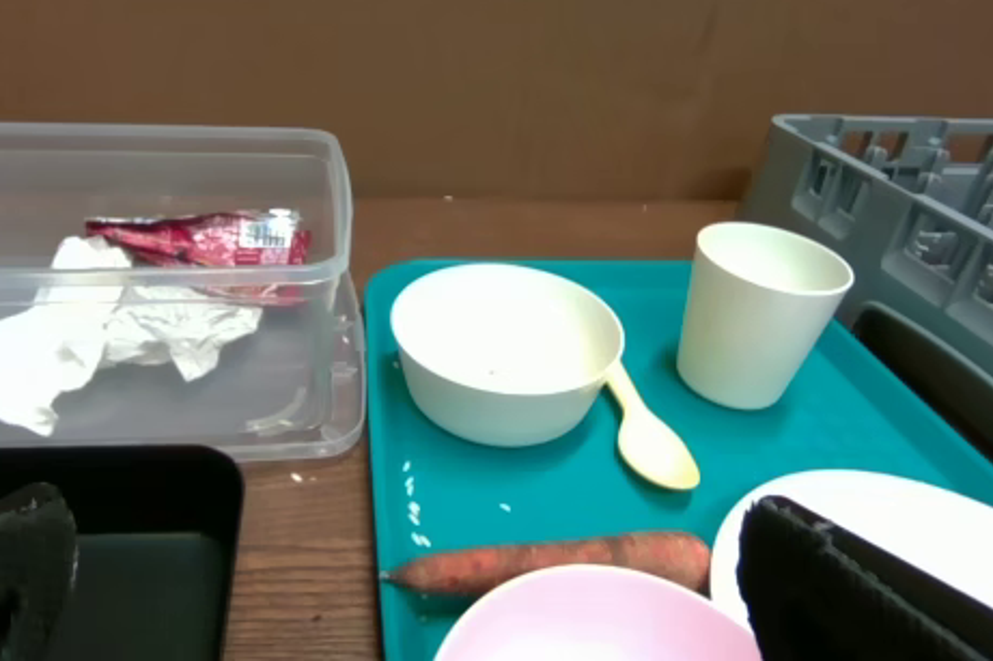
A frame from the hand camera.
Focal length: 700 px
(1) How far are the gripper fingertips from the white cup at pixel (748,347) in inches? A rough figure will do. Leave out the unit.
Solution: 12
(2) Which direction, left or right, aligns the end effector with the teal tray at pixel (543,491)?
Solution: right
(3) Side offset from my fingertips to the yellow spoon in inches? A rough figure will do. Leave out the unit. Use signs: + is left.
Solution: -5
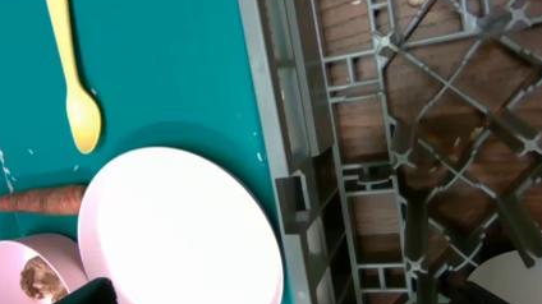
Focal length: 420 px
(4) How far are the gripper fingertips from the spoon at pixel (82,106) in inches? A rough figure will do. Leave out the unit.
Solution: 12
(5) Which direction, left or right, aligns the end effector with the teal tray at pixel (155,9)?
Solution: left
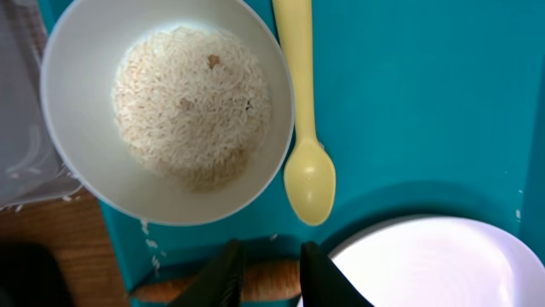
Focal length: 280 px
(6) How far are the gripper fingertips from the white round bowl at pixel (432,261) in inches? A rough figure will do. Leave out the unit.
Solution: 7
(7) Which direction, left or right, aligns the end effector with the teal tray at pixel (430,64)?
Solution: right
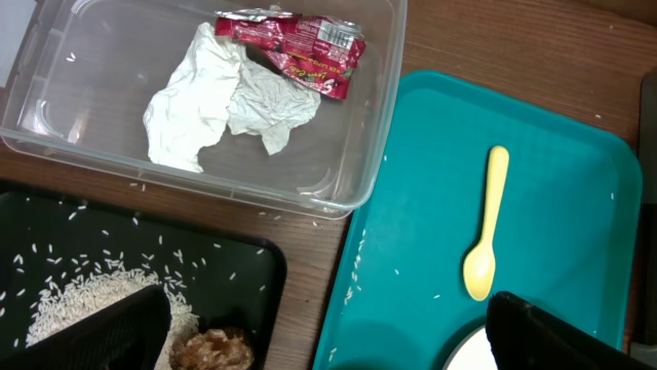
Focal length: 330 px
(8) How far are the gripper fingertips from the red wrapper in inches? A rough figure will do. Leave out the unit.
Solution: 11
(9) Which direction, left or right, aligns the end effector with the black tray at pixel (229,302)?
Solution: left
